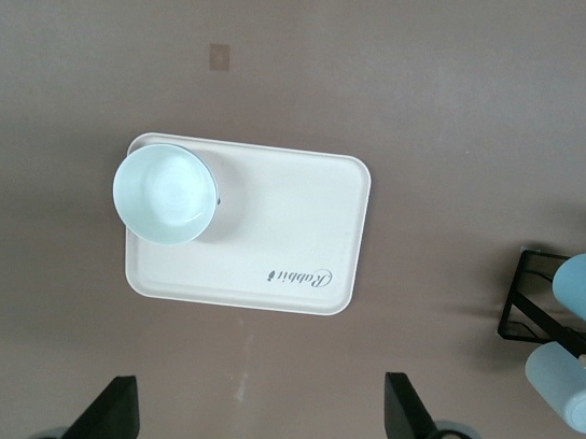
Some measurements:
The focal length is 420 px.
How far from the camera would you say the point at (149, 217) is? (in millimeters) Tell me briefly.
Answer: Somewhere near 513 mm.
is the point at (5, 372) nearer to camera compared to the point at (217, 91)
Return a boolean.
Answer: false
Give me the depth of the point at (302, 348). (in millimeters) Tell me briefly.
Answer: Somewhere near 598 mm.
